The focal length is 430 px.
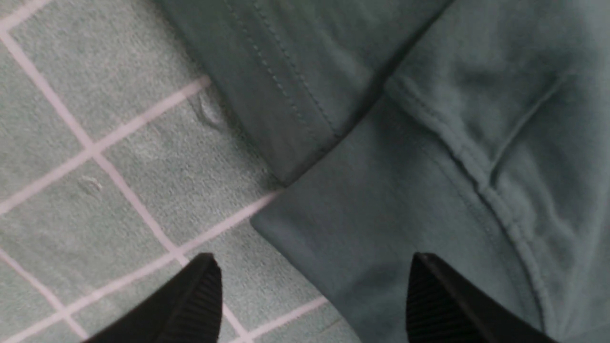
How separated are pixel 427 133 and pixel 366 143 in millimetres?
18

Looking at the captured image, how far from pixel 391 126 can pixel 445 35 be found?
1.11 inches

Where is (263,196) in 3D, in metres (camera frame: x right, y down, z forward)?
(-0.013, 0.006, 0.130)

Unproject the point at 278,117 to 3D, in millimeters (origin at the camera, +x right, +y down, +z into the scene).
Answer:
(-8, -17, 123)

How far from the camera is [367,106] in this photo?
0.400ft

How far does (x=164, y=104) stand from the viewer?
122 mm

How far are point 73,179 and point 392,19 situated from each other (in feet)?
0.336

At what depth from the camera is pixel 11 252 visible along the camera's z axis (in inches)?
5.31

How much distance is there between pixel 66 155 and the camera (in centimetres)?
12.5

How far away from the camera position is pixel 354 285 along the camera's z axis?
5.51 inches

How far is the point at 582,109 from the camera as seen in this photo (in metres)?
0.123

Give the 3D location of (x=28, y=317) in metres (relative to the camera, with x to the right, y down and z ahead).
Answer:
(-0.092, 0.047, 0.143)

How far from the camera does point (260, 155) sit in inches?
4.96

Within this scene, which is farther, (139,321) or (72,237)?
(72,237)

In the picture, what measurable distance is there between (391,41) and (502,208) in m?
0.061

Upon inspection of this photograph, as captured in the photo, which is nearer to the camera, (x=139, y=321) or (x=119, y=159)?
(x=139, y=321)

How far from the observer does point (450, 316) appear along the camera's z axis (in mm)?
90

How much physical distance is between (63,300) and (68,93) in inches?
2.68

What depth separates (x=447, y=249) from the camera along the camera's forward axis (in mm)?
136
